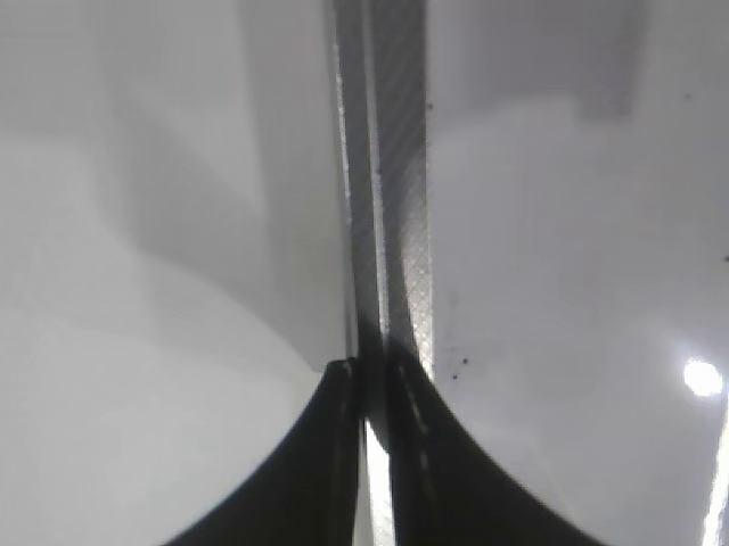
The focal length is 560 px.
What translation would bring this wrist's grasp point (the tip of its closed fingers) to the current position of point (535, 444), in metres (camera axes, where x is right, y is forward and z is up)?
(0.037, 0.010, -0.008)

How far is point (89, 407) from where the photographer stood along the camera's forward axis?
0.382 ft

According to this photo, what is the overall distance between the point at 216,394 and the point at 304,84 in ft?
0.217

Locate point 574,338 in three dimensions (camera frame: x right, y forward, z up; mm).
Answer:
(45, 120, -18)

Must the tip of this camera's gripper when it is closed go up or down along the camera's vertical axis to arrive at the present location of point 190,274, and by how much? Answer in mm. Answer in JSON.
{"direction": "up", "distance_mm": 31}

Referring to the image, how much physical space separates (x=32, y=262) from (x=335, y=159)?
5.9cm

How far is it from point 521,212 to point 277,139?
0.157 ft

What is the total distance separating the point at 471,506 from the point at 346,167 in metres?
0.059

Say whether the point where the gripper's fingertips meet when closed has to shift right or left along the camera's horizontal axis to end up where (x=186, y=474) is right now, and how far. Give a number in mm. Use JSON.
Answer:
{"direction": "left", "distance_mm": 41}

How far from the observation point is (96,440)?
119mm

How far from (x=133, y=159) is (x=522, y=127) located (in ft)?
0.229

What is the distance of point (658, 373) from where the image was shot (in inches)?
4.95

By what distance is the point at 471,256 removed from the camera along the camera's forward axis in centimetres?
11.0

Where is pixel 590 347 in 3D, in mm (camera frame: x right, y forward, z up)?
(48, 121, -20)

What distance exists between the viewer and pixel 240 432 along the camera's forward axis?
0.399 ft

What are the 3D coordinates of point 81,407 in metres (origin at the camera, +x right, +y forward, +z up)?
(-0.058, 0.116, -0.032)

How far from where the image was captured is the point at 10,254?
10.2 cm

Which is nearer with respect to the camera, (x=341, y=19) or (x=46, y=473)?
(x=341, y=19)

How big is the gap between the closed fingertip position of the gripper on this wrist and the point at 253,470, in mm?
31

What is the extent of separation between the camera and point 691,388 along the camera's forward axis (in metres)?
0.129

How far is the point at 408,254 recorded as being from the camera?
0.355 feet

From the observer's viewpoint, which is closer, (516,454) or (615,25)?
(615,25)

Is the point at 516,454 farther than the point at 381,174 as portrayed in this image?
Yes

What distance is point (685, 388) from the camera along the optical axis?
12.8cm

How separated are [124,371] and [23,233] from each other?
3.3 cm
